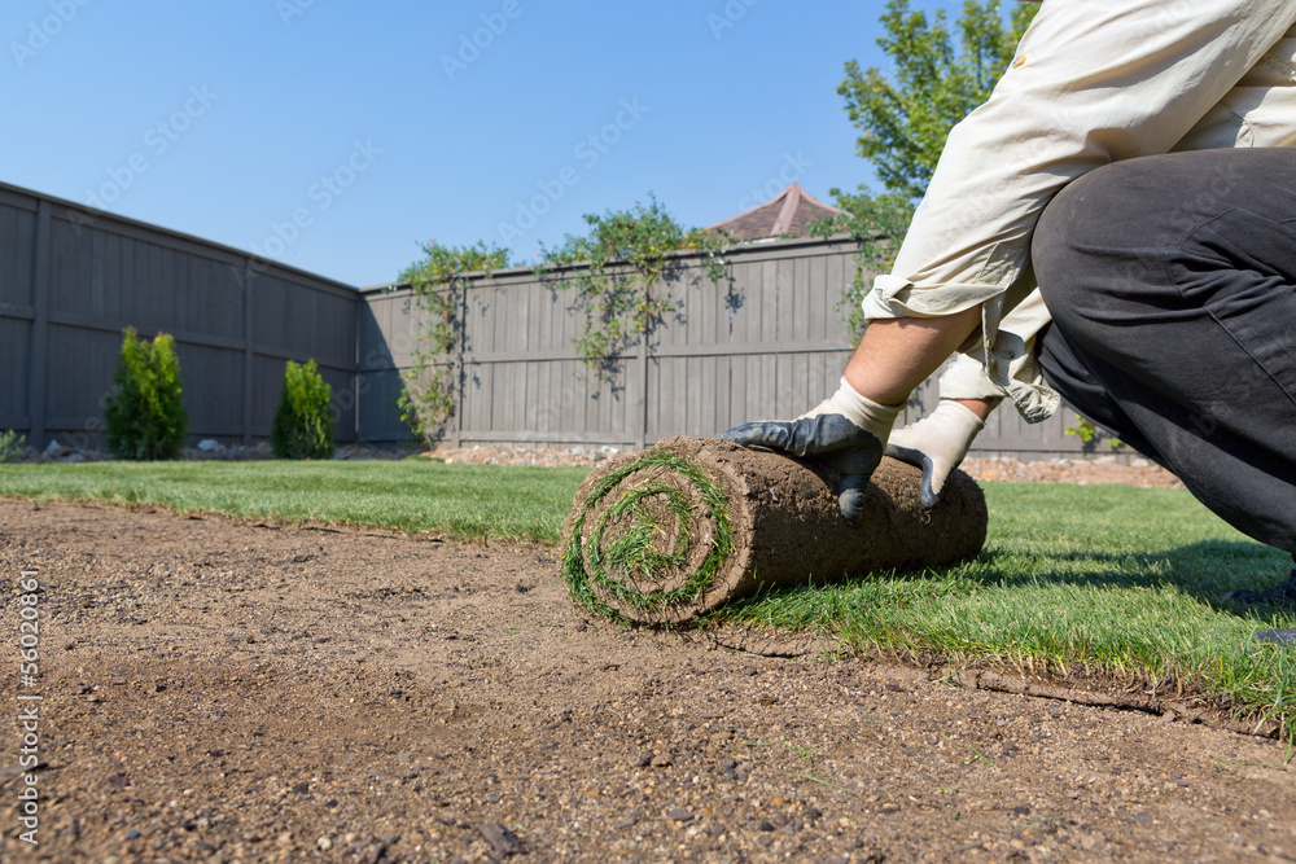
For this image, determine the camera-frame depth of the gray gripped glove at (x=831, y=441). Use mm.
1187 mm.
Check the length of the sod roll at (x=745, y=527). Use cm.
55.4 cm.
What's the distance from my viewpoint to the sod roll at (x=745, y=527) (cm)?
119.0 cm.
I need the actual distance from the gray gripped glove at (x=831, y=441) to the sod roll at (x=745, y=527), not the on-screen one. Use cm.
15.5 cm.
